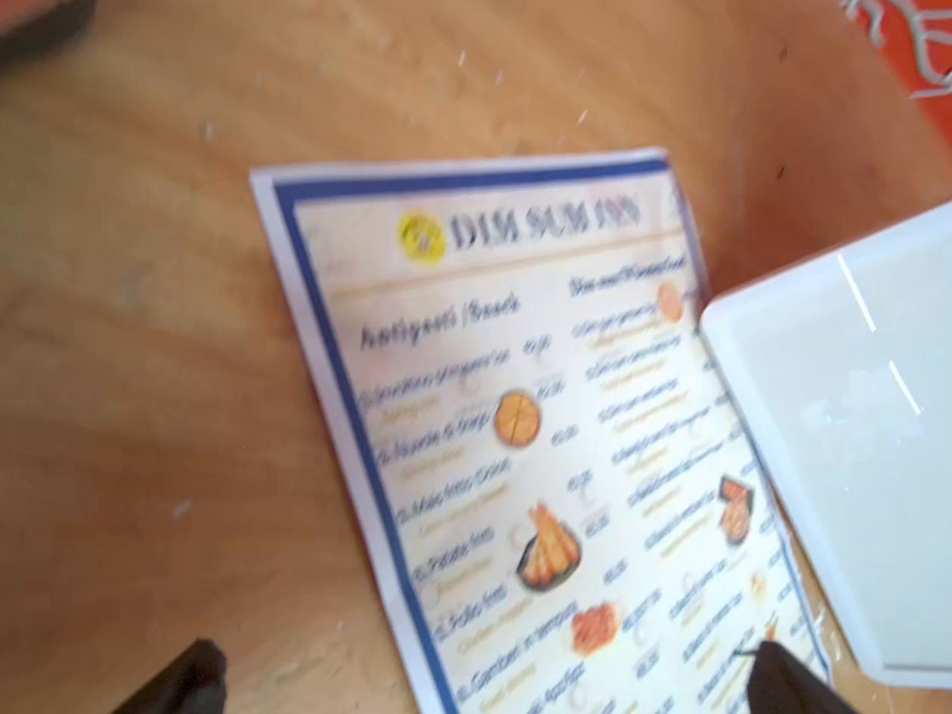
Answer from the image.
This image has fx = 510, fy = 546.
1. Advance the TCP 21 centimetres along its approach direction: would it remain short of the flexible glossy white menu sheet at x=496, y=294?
no
